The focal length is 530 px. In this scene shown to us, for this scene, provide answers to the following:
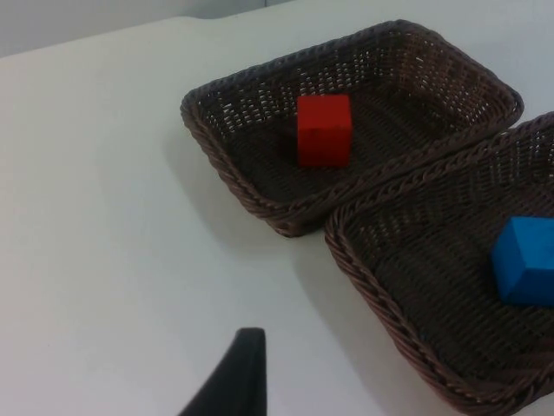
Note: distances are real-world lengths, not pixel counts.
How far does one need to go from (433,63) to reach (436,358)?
0.343 metres

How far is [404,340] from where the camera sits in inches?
14.00

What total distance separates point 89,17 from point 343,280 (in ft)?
1.610

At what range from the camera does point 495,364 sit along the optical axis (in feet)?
1.294

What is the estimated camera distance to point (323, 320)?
431mm

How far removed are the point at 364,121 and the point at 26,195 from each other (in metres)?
0.349

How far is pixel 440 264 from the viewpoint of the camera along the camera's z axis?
45.0 cm

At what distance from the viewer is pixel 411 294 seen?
1.417 feet

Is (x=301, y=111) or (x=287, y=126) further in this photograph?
(x=287, y=126)

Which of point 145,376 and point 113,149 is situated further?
point 113,149

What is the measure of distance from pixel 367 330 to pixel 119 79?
42.7 cm

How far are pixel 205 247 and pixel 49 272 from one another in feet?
0.444

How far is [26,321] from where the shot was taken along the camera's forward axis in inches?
17.14

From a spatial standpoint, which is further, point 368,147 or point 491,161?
point 368,147

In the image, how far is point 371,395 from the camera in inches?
15.34

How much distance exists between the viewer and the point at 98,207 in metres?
0.516

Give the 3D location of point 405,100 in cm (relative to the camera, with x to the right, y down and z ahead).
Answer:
(14.2, -11.8, 59.0)

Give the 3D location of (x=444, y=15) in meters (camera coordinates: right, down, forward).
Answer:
(0.227, -0.262, 0.733)

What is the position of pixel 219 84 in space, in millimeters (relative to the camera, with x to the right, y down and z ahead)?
(-56, -121, 525)

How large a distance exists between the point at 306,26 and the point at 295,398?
0.506 meters

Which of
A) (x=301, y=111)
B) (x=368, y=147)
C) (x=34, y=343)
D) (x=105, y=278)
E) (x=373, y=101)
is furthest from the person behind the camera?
(x=373, y=101)

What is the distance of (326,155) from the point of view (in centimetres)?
50.8

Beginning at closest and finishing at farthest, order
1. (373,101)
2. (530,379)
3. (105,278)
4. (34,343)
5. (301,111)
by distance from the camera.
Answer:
(530,379)
(34,343)
(105,278)
(301,111)
(373,101)
